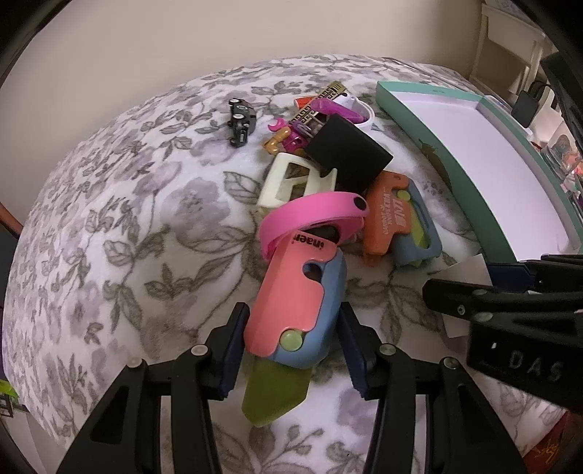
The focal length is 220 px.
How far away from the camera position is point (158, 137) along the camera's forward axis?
0.25 meters

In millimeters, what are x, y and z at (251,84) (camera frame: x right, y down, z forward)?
(-63, -264, 281)

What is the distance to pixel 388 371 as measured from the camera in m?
0.07

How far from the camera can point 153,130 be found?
0.868ft

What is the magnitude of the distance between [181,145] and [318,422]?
0.973ft

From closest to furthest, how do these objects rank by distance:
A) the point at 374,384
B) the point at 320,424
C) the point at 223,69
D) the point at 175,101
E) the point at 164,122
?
the point at 374,384 → the point at 320,424 → the point at 164,122 → the point at 175,101 → the point at 223,69

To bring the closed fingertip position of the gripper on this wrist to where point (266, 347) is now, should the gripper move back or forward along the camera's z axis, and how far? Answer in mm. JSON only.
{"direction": "back", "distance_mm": 39}

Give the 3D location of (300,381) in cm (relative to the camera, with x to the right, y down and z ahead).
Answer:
(0.5, 5.9, 8.9)

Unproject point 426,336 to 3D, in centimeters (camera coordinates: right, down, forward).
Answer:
(8.5, 5.3, 11.4)

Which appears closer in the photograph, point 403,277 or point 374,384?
point 374,384

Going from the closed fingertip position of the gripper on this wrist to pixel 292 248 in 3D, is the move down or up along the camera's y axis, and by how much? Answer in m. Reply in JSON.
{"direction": "up", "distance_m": 0.036}

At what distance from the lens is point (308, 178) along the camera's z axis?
0.480ft

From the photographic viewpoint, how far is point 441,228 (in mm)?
144

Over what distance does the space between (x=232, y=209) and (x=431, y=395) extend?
0.17 metres

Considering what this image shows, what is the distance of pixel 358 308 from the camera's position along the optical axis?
0.422 feet

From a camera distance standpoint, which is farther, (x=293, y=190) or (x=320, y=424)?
(x=293, y=190)

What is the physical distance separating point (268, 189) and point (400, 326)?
0.12 meters

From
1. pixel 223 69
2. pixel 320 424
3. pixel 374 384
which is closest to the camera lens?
pixel 374 384

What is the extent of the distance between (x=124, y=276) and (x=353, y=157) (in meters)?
0.21

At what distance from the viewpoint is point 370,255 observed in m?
0.13

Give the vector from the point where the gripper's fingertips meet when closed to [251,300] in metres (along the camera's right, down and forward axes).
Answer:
(-0.024, -0.003, 0.008)

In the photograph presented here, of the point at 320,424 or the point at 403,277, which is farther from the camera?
the point at 403,277

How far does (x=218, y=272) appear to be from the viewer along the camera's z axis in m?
0.15

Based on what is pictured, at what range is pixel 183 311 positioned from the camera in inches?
5.47

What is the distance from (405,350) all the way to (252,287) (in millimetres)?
105

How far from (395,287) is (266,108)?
0.25 meters

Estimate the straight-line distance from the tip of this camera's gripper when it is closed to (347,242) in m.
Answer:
0.06
